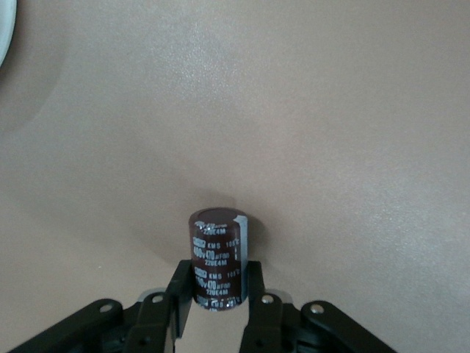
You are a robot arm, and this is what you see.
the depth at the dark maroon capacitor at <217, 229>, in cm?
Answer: 13.4 cm
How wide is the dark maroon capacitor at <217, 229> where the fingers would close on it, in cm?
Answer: 2.8 cm
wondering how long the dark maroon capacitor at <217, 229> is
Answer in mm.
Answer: 52 mm
